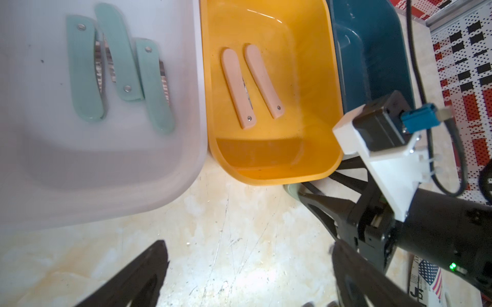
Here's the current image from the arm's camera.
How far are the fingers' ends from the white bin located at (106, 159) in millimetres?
~161 millimetres

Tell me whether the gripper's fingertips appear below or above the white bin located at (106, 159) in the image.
below

